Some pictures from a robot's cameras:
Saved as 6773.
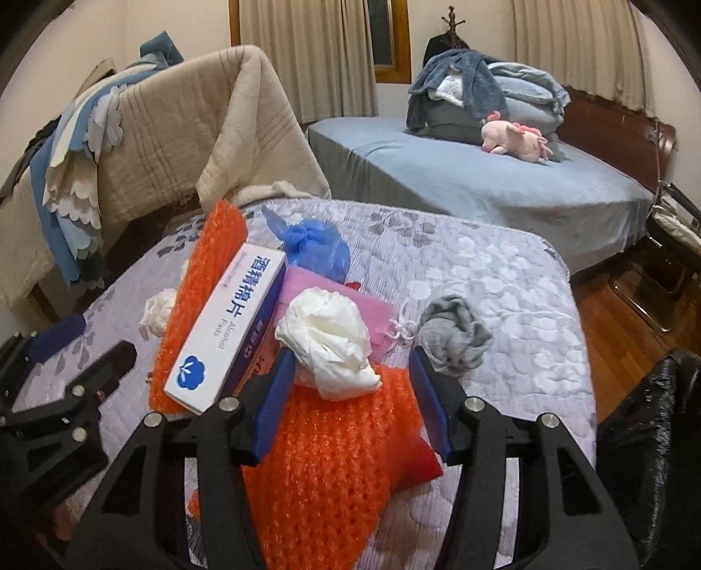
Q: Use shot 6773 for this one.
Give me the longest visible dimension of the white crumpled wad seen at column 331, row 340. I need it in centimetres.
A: 5.9
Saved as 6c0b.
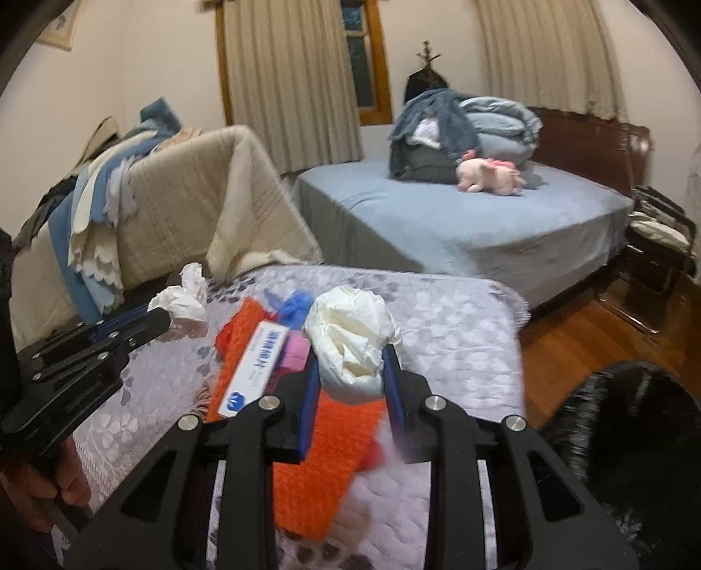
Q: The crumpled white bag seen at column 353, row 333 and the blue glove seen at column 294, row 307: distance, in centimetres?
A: 20.8
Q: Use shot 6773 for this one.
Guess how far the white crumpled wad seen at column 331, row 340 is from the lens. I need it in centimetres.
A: 11.6
